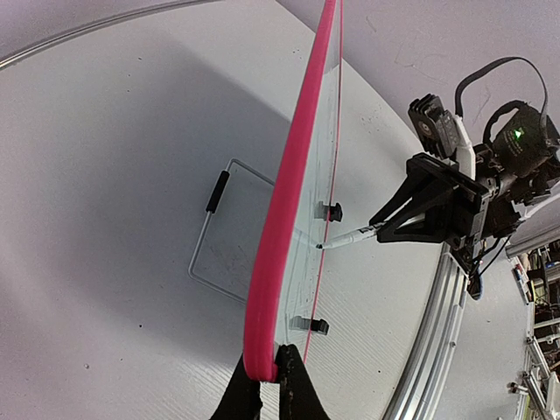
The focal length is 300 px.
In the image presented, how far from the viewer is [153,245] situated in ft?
0.94

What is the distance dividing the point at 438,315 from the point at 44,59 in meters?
0.73

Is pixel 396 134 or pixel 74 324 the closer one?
pixel 74 324

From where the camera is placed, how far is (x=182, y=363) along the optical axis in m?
0.25

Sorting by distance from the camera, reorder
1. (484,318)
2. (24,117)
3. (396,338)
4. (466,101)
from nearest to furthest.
(24,117), (396,338), (484,318), (466,101)

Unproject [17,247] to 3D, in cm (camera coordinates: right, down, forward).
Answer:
(-24.7, 4.1, 21.2)

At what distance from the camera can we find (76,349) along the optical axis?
208 mm

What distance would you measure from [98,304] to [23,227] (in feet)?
0.36

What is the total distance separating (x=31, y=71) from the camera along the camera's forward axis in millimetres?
280

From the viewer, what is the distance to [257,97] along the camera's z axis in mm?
450

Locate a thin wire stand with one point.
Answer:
(217, 192)

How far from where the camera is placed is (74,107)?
296 millimetres

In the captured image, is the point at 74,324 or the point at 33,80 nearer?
the point at 74,324

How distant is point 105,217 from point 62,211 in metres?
0.05

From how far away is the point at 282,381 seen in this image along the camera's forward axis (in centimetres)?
7.0

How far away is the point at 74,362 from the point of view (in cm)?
20.2

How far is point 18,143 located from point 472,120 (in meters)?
0.88

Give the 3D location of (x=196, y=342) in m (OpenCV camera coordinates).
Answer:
(-0.075, 0.135, 0.265)

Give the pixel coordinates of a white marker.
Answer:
(349, 238)
